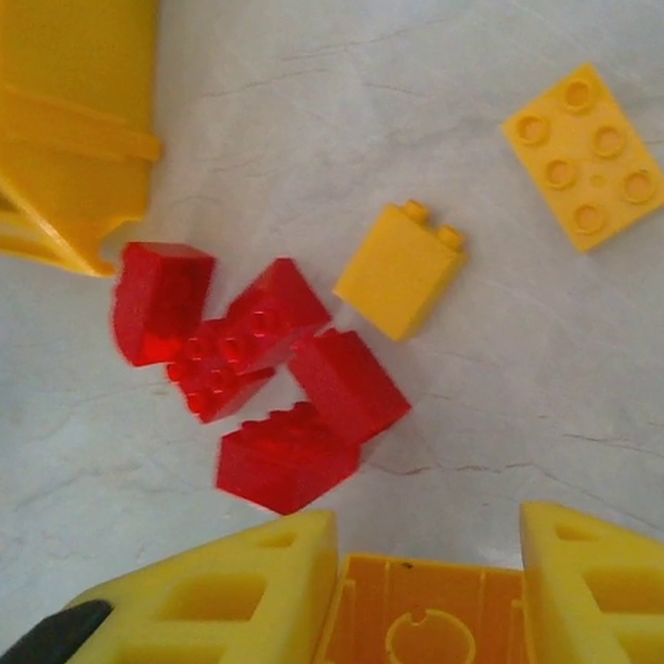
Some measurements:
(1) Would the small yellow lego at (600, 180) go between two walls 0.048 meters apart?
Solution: Yes.
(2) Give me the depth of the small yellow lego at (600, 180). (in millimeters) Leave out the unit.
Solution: 171
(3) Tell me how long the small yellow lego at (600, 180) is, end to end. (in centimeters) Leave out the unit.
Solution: 5
